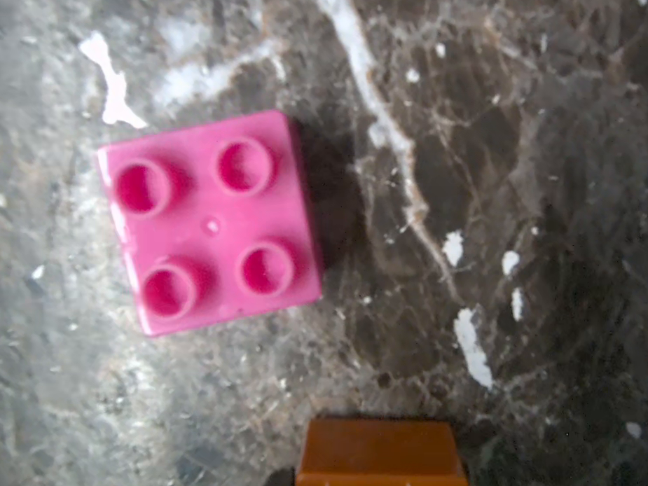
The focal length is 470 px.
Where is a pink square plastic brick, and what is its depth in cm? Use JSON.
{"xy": [207, 197], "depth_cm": 8.0}
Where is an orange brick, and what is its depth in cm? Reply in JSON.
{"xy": [380, 480], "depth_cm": 8.5}
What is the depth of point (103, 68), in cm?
9.4
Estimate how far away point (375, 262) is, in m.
0.10
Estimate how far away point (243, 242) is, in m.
0.08
